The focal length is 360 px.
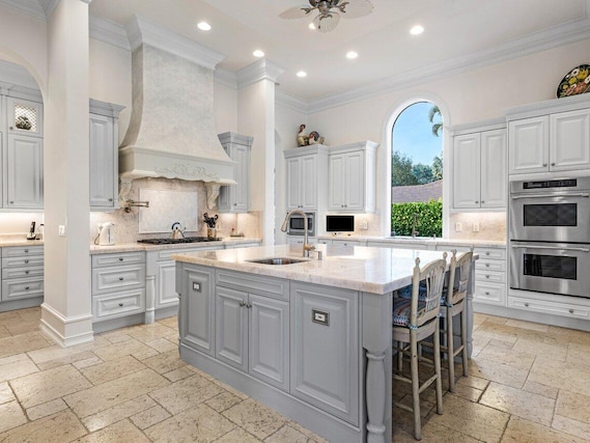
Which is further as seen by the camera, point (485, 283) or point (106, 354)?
point (485, 283)

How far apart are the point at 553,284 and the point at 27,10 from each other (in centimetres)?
650

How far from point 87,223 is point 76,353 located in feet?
4.13

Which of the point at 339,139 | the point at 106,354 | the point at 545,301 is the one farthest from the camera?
the point at 339,139

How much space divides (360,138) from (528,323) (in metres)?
4.00

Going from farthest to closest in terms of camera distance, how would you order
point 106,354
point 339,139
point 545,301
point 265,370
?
1. point 339,139
2. point 545,301
3. point 106,354
4. point 265,370

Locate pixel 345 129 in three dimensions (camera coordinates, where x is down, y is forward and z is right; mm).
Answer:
(-1777, 6878, 981)

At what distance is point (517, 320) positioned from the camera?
437 centimetres

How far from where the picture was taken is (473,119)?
5255 mm

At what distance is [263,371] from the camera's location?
8.04 feet

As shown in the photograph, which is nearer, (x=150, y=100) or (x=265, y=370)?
(x=265, y=370)

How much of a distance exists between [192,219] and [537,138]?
187 inches

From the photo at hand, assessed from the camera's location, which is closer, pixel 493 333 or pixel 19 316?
pixel 493 333

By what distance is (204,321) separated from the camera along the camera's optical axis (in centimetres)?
293

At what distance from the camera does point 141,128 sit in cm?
453

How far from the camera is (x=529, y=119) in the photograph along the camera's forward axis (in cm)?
424

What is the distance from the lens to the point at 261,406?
7.98 feet

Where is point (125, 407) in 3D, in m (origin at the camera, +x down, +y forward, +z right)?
(1.26, 2.46, -1.15)

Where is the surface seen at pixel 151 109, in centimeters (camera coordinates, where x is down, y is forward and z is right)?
(-146, 471, -186)

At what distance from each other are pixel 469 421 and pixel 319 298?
123cm

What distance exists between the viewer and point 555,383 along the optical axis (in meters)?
2.71

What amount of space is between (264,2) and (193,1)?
804 millimetres

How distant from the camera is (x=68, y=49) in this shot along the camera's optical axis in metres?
3.60
